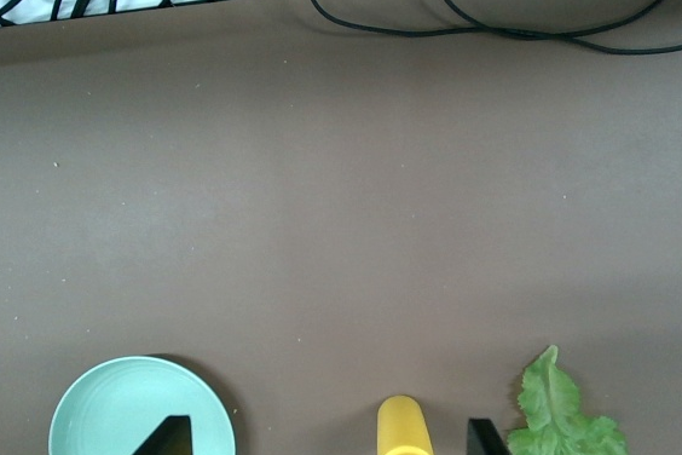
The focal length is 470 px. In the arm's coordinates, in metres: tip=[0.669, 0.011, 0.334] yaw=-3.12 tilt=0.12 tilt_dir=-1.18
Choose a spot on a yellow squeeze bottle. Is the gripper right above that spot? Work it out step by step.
Yellow squeeze bottle: at (406, 447)
Where the gripper would land: (365, 312)
Gap right in the picture ≈ 0.036 m
Gap up in the picture ≈ -0.091 m
Picture right, in the arm's axes = (cos(yaw), sin(yaw)) = (cos(-3.12), sin(-3.12)) = (-1.000, -0.022)
Picture up, in the arm's axes = (-sin(yaw), cos(yaw)) = (0.022, -1.000)
Move = gap right × picture right + gap up × picture up = 0.036 × (-1.000, -0.022) + (-0.091) × (0.022, -1.000) = (-0.038, 0.090) m
New position = tip + move = (0.669, 0.011) + (-0.038, 0.090) = (0.631, 0.101) m
Distance to move = √((-0.038)² + 0.090²) = 0.098 m
Lined up (within 0.02 m)? 0.098 ≥ 0.02, so no
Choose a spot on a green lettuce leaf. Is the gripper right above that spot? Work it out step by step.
Green lettuce leaf: at (568, 432)
Where the gripper would land: (365, 312)
Gap right in the picture ≈ 0.210 m
Gap up in the picture ≈ -0.126 m
Picture right, in the arm's axes = (cos(yaw), sin(yaw)) = (cos(-3.12), sin(-3.12)) = (-1.000, -0.022)
Picture up, in the arm's axes = (-sin(yaw), cos(yaw)) = (0.022, -1.000)
Move = gap right × picture right + gap up × picture up = 0.210 × (-1.000, -0.022) + (-0.126) × (0.022, -1.000) = (-0.213, 0.121) m
New position = tip + move = (0.669, 0.011) + (-0.213, 0.121) = (0.456, 0.132) m
Distance to move = √((-0.213)² + 0.121²) = 0.245 m
Lined up (within 0.02 m)? 0.245 ≥ 0.02, so no
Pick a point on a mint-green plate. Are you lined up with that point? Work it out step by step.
Mint-green plate: at (132, 432)
Where the gripper would land: (365, 312)
Gap right in the picture ≈ -0.257 m
Gap up in the picture ≈ -0.129 m
Picture right, in the arm's axes = (cos(yaw), sin(yaw)) = (cos(-3.12), sin(-3.12)) = (-1.000, -0.022)
Picture up, in the arm's axes = (-sin(yaw), cos(yaw)) = (0.022, -1.000)
Move = gap right × picture right + gap up × picture up = -0.257 × (-1.000, -0.022) + (-0.129) × (0.022, -1.000) = (0.254, 0.135) m
New position = tip + move = (0.669, 0.011) + (0.254, 0.135) = (0.923, 0.146) m
Distance to move = √(0.254² + 0.135²) = 0.288 m
Lined up (within 0.02 m)? 0.288 ≥ 0.02, so no
